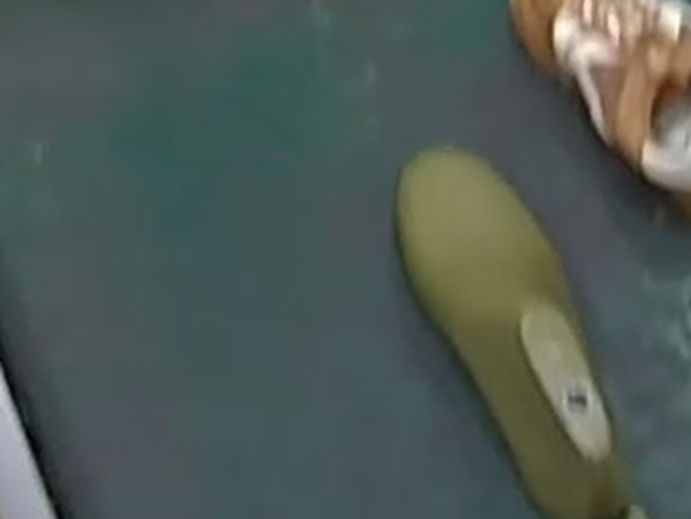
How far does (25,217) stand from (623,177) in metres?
0.362

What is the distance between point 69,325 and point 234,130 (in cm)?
16.5

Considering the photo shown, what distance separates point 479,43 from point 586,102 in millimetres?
106

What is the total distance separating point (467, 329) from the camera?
799mm

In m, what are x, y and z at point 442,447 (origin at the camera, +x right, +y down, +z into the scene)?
(0.052, 0.101, 0.787)

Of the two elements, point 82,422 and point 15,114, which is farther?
point 15,114

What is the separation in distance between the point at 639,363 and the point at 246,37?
1.174ft

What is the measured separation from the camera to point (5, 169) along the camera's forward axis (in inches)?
37.15

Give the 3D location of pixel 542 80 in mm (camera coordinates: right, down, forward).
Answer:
(128, -118, 951)

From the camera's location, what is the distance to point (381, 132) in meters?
0.937

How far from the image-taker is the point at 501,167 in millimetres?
910

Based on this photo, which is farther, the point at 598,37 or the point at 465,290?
the point at 598,37

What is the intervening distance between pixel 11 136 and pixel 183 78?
0.365 feet

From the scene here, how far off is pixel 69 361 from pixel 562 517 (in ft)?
0.966

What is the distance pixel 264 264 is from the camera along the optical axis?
876 mm

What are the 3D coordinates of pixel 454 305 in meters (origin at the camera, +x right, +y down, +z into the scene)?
(0.060, 0.025, 0.807)

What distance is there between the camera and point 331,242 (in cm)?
87.9

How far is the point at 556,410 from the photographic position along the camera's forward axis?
71.9 cm

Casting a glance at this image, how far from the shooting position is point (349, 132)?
939mm

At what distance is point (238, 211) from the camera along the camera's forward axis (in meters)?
0.904

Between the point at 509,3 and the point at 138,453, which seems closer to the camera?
the point at 138,453
